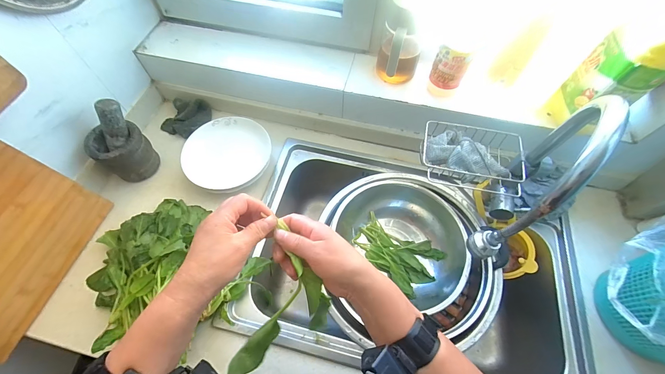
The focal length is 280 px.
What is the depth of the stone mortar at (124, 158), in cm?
63.6
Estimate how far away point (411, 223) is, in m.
0.574
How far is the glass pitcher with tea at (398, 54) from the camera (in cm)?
59.5
